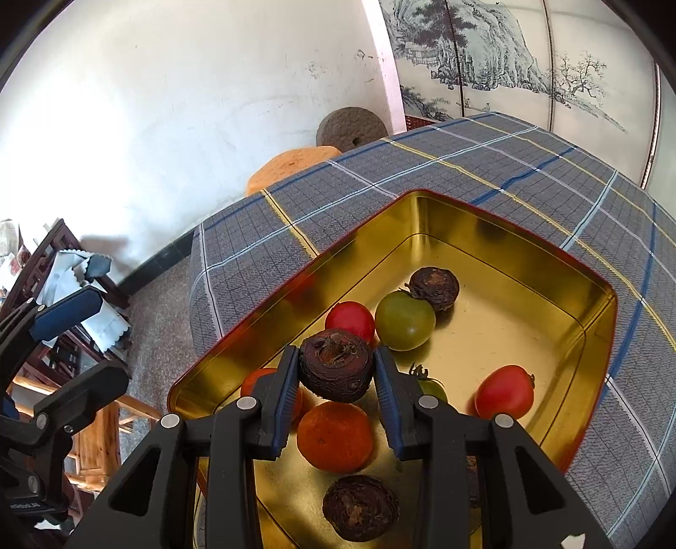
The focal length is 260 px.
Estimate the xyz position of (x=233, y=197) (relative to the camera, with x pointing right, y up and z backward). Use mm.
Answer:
(-622, 543, -1422)

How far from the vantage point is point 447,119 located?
43.80 inches

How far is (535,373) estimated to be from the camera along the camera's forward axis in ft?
0.40

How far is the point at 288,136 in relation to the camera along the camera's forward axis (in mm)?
1311

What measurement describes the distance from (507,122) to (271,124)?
1.25 m

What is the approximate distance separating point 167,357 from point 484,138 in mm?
1399

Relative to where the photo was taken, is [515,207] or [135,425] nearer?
[515,207]

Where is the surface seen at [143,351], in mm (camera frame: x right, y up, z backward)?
(-1043, -344, -1088)

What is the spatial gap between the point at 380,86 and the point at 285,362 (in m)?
1.79

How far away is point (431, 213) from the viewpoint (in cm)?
19.1

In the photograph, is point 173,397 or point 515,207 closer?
point 173,397

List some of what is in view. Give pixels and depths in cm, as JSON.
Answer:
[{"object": "gold-lined tin tray", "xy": [499, 228], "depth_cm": 15.1}, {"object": "green tomato", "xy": [404, 321], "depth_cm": 14.3}, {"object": "dark brown wrinkled fruit", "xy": [337, 364], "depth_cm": 10.6}, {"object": "red tomato", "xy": [350, 319], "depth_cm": 15.4}]

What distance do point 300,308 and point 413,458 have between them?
0.12 m

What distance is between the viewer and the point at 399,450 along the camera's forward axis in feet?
0.21

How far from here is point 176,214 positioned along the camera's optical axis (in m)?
1.31

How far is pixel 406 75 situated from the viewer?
3.660ft

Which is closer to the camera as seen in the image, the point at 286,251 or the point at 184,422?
the point at 184,422

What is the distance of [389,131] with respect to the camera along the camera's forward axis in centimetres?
152.9
